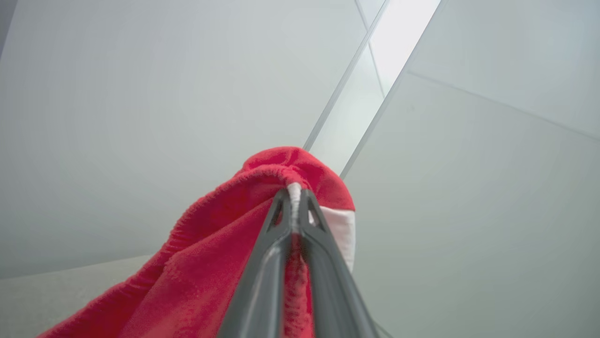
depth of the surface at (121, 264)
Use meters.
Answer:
0.335m from the camera.
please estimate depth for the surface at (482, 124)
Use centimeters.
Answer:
Roughly 66.6cm.
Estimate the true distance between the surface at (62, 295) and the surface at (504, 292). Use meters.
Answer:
My estimate is 0.903m.
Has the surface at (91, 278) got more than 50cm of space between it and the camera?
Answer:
No.
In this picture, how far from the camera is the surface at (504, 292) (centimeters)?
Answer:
58.2cm or so.
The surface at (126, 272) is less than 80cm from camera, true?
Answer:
Yes.
